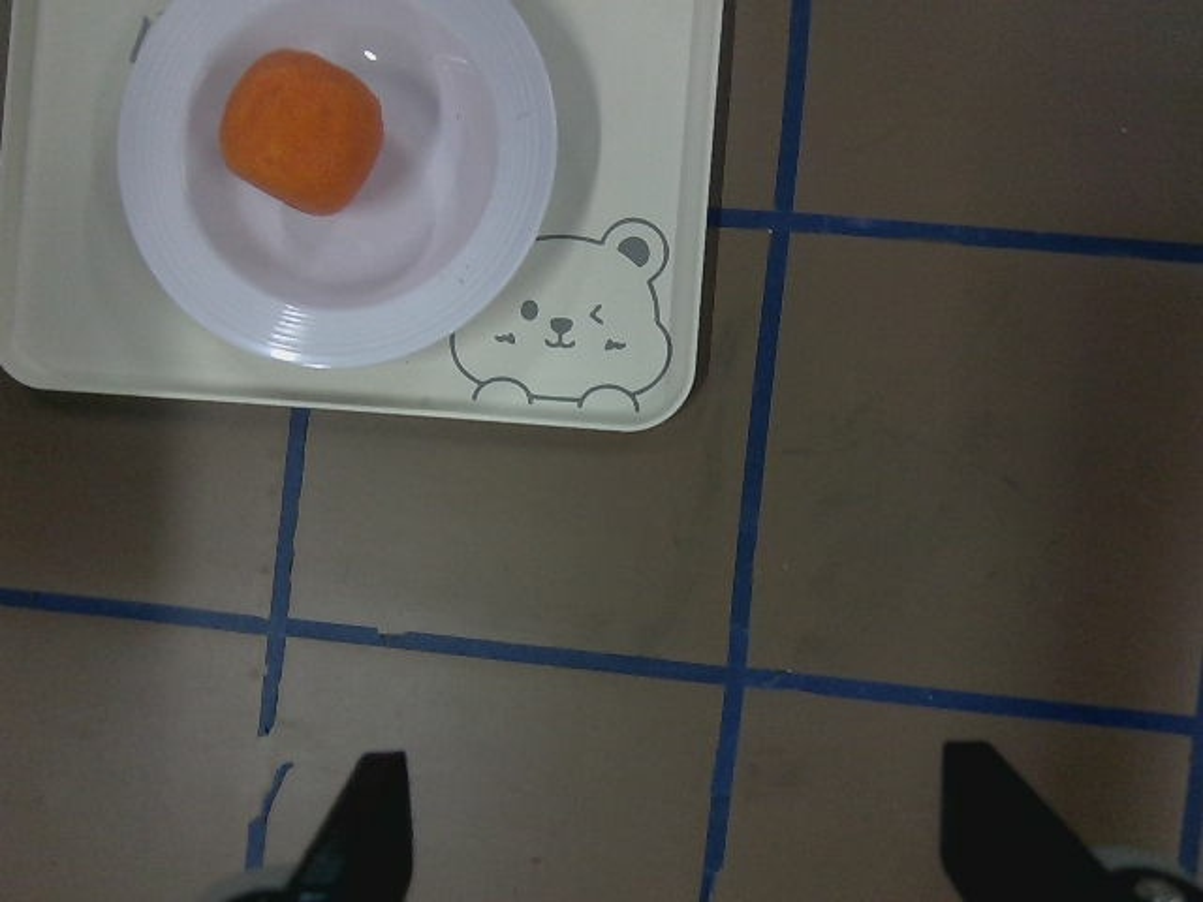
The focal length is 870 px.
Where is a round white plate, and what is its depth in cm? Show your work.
Location: (361, 286)
Opposite edges: (121, 183), (551, 183)
Size in the image = 551 - 121 = 430 px
True size ≈ 22.8 cm
Distance = focal length * true size / size in the image = 870 * 22.8 / 430 = 46.1 cm
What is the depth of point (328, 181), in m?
0.425
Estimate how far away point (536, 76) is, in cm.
44.6
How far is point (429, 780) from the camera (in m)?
0.460
